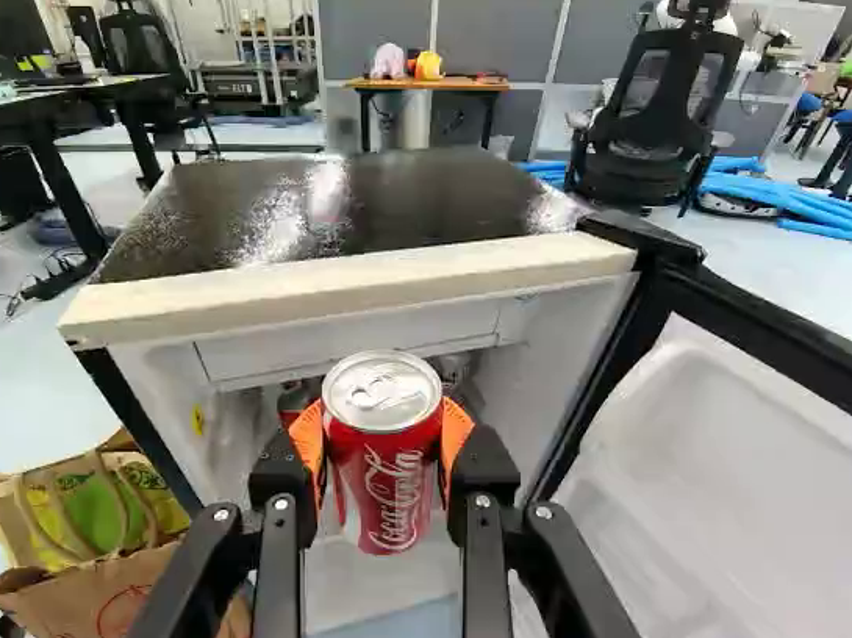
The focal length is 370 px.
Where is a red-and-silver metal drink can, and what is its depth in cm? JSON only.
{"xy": [380, 393], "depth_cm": 17.4}
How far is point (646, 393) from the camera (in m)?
0.282
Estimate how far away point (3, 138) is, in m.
1.419
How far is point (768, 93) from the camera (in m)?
2.468
